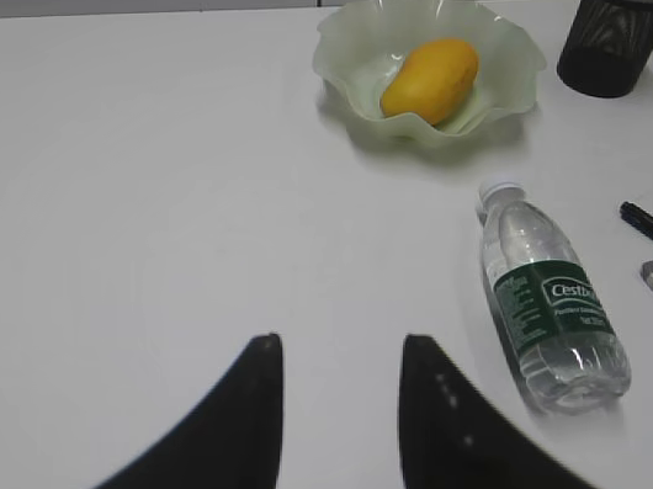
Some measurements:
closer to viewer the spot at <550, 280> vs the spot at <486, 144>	the spot at <550, 280>
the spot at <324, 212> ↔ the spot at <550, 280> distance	7.0in
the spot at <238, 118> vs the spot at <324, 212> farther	the spot at <238, 118>
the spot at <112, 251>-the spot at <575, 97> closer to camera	the spot at <112, 251>
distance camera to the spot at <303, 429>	14.1in
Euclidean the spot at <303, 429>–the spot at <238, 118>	11.7in
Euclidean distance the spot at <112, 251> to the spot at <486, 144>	12.8in
